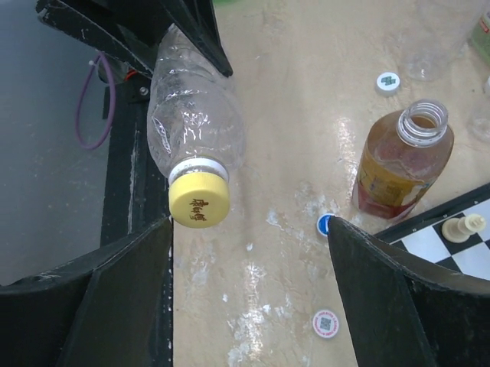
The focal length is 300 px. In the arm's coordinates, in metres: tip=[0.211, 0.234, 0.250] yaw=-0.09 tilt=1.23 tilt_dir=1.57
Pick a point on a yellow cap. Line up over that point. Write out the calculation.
Yellow cap: pixel (197, 194)
Spot straight below the gripper: (295, 265)
Error right in the picture ≈ -0.020 m
Error up in the picture ≈ 0.011 m
Picture right, in the arm's axes = (cos(yaw), sin(yaw)) = (cos(-0.09), sin(-0.09)) = (0.996, -0.090)
Picture up, in the arm's axes = (-sin(yaw), cos(yaw)) = (0.090, 0.996)
Move = error right * picture right + error up * picture up = -0.020 * (0.996, -0.090) + 0.011 * (0.090, 0.996) = (-0.019, 0.013) m
New position = tip + move = (0.211, 0.234) + (-0.019, 0.013) = (0.192, 0.247) m
Distance to move = sqrt((-0.019)^2 + 0.013^2) = 0.023 m
Lined up before the move (within 0.02 m)? 0.023 >= 0.02, so no
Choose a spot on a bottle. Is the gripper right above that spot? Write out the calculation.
Bottle: pixel (407, 151)
Spot straight below the gripper: (295, 265)
Error right in the picture ≈ 0.101 m
Error up in the picture ≈ 0.066 m
Picture right, in the arm's axes = (cos(yaw), sin(yaw)) = (cos(-0.09), sin(-0.09)) = (0.996, -0.090)
Picture up, in the arm's axes = (-sin(yaw), cos(yaw)) = (0.090, 0.996)
Move = error right * picture right + error up * picture up = 0.101 * (0.996, -0.090) + 0.066 * (0.090, 0.996) = (0.107, 0.057) m
New position = tip + move = (0.211, 0.234) + (0.107, 0.057) = (0.318, 0.291) m
Distance to move = sqrt(0.107^2 + 0.057^2) = 0.121 m
Lined up (within 0.02 m)? 0.121 >= 0.02, so no
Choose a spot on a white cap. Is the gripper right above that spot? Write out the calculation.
White cap: pixel (388, 83)
Spot straight below the gripper: (295, 265)
Error right in the picture ≈ 0.136 m
Error up in the picture ≈ 0.229 m
Picture right, in the arm's axes = (cos(yaw), sin(yaw)) = (cos(-0.09), sin(-0.09)) = (0.996, -0.090)
Picture up, in the arm's axes = (-sin(yaw), cos(yaw)) = (0.090, 0.996)
Move = error right * picture right + error up * picture up = 0.136 * (0.996, -0.090) + 0.229 * (0.090, 0.996) = (0.156, 0.216) m
New position = tip + move = (0.211, 0.234) + (0.156, 0.216) = (0.367, 0.450) m
Distance to move = sqrt(0.156^2 + 0.216^2) = 0.266 m
Lined up (within 0.02 m)? 0.266 >= 0.02, so no
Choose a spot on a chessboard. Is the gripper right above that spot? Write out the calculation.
Chessboard: pixel (419, 236)
Spot straight below the gripper: (295, 265)
Error right in the picture ≈ 0.138 m
Error up in the picture ≈ 0.026 m
Picture right, in the arm's axes = (cos(yaw), sin(yaw)) = (cos(-0.09), sin(-0.09)) = (0.996, -0.090)
Picture up, in the arm's axes = (-sin(yaw), cos(yaw)) = (0.090, 0.996)
Move = error right * picture right + error up * picture up = 0.138 * (0.996, -0.090) + 0.026 * (0.090, 0.996) = (0.140, 0.013) m
New position = tip + move = (0.211, 0.234) + (0.140, 0.013) = (0.351, 0.247) m
Distance to move = sqrt(0.140^2 + 0.013^2) = 0.141 m
Lined up (within 0.02 m)? 0.141 >= 0.02, so no
